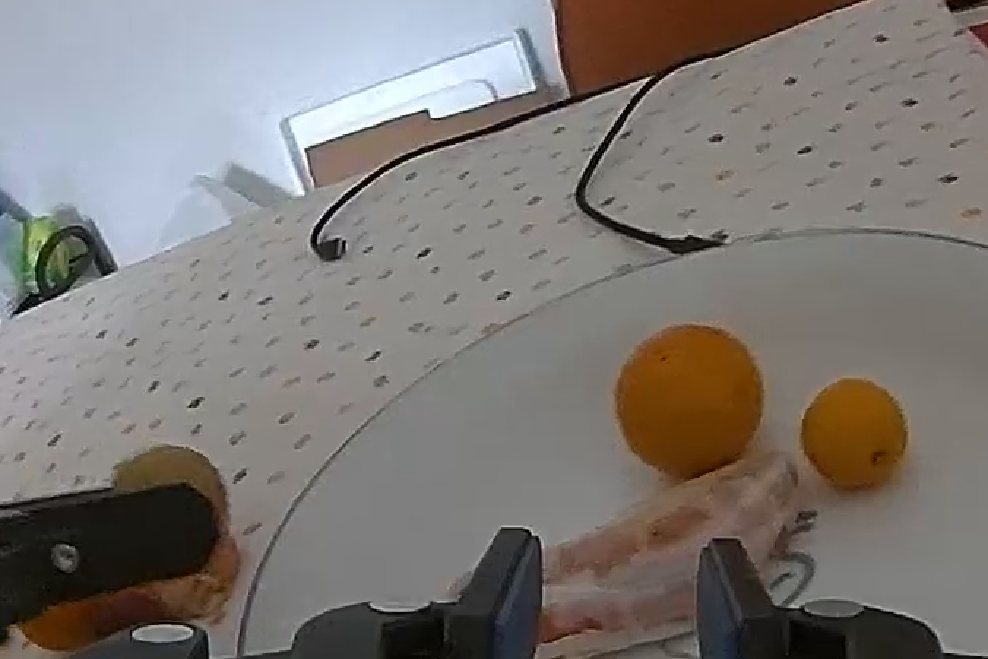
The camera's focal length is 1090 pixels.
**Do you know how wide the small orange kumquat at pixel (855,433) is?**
2.7 cm

